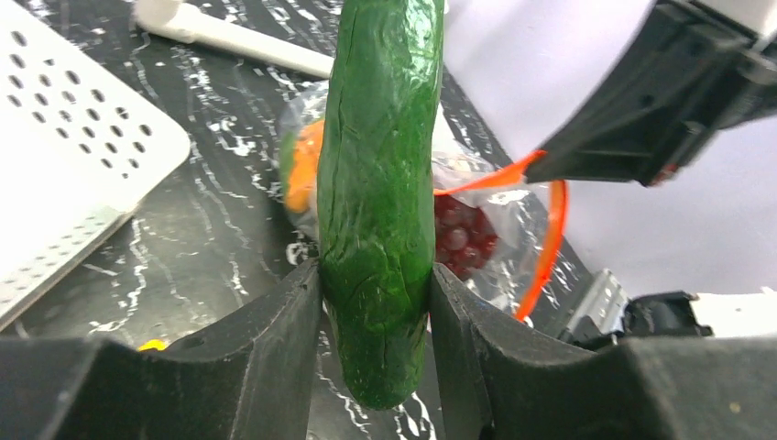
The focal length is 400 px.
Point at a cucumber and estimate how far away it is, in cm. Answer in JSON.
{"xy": [376, 202], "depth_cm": 11.6}
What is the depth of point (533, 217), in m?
0.673
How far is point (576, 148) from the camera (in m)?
0.243
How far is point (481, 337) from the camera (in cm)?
7.9
